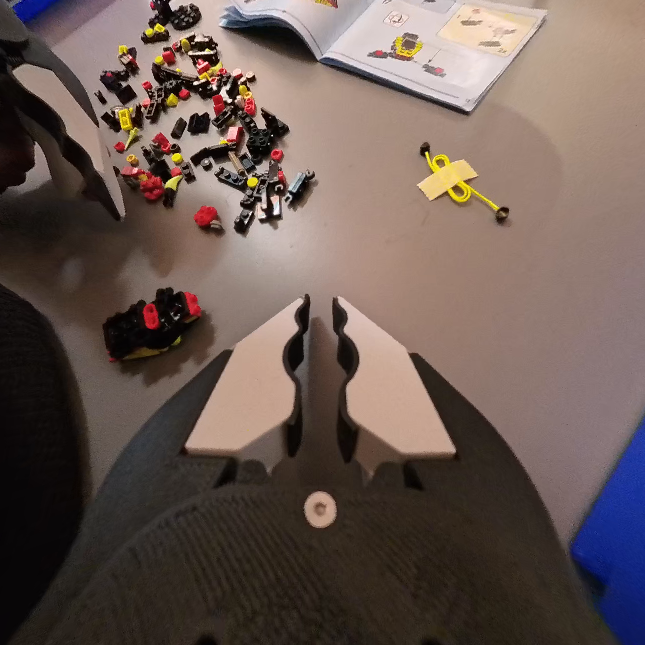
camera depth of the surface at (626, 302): 136 mm
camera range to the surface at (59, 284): 201 mm
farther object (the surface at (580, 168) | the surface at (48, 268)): the surface at (48, 268)
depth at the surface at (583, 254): 146 mm
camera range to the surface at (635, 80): 171 mm
